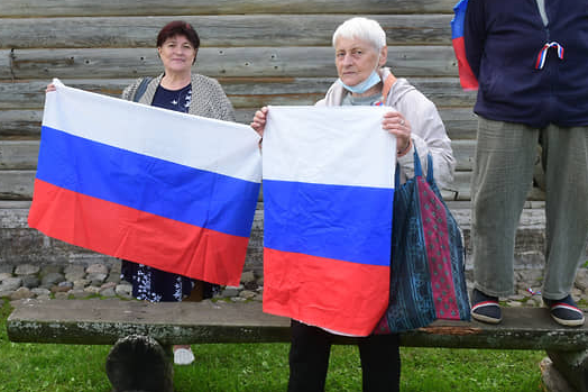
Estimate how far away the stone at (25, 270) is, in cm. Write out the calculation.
Edges: (14, 270), (39, 270)
Real span ≈ 23.5 cm
Span in pixels = 39 - 14 = 25 px
Focal length ≈ 710 px
Depth = focal length · real span / span in pixels = 710 · 23.5 / 25 = 667.4 cm
